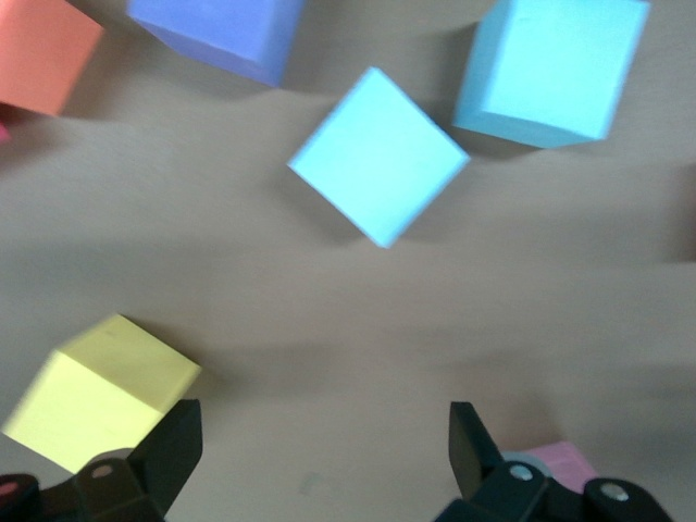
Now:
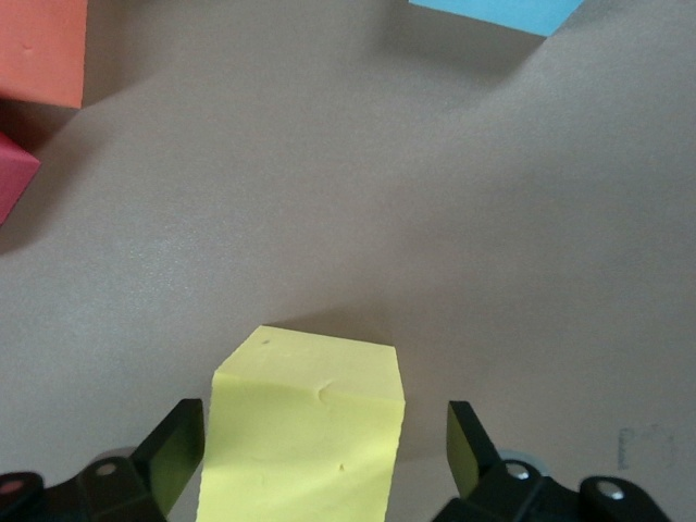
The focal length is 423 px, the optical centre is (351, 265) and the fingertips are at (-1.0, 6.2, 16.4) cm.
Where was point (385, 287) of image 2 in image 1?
[209, 330]
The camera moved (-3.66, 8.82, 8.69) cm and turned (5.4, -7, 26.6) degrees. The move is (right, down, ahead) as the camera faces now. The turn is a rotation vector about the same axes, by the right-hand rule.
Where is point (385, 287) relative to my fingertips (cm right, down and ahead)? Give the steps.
Match in image 1: (209, 330)
Lens distortion: small
With the camera's turn undone = (209, 330) rotated by (-5.4, 7, -26.6) degrees = (312, 413)
Disparity in y = 413 - 287 = 126 px
Pixels from centre = 413 - 265 = 148 px
Depth = (focal length * move down - pixels from centre * move ahead) / disparity = (423 * 8.82 - 148 * 8.69) / 126 = (3730.86 - 1286.12) / 126 = 2444.74 / 126 = 19.4 cm
Right of the camera = (x - centre x) * depth / focal length = (385 - 351) * 19.4 / 423 = 1.6 cm
Down from the camera = (y - centre y) * depth / focal length = (287 - 265) * 19.4 / 423 = 1.0 cm
From the fingertips = (right, down, depth) - fingertips = (1.6, 1.0, 19.4) - (-1.0, 6.2, 16.4) = (2.6, -5.2, 3.0) cm
Would the fingertips close on that exact spot? no
